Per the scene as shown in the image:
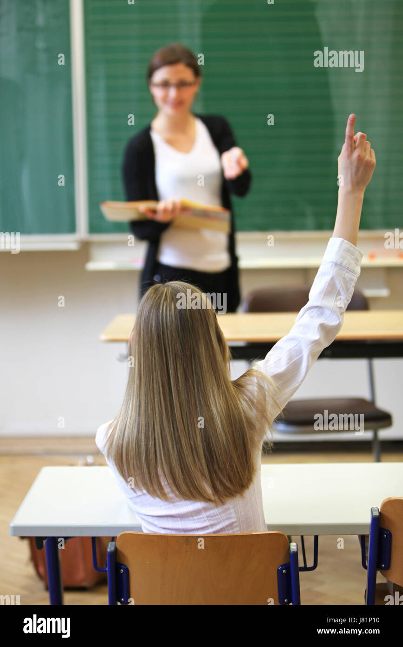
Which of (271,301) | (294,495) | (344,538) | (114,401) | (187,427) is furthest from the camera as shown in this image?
(114,401)

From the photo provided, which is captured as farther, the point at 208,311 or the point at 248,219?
the point at 248,219

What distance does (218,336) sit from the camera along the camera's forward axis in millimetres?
2521

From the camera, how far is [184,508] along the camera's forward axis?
246cm

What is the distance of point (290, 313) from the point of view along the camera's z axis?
20.8 ft

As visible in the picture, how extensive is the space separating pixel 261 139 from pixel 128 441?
4990 mm

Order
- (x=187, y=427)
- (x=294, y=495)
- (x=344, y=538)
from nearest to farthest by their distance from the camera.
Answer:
(x=187, y=427) → (x=294, y=495) → (x=344, y=538)

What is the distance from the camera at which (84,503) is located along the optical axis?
3.00 m

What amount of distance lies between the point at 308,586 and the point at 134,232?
6.60ft

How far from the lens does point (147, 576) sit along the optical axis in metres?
2.33

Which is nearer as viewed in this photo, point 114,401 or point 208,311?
point 208,311

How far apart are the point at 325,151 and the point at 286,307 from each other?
49.4 inches

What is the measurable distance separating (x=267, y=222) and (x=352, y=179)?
4.90m

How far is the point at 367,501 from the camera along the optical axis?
2.93 meters

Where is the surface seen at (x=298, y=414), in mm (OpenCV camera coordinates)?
(415, 386, 5684)

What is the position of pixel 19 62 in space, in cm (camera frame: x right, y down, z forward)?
(-97, -139, 710)

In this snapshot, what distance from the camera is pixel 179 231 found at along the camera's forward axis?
611 centimetres

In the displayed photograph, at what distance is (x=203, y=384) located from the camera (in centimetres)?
241

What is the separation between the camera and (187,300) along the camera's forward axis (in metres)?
2.48

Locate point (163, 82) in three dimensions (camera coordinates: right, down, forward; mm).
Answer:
(-170, -1082, 5984)

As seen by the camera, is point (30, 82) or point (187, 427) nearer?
point (187, 427)

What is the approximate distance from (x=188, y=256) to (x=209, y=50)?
1.52m

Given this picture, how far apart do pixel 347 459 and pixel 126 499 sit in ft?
14.1
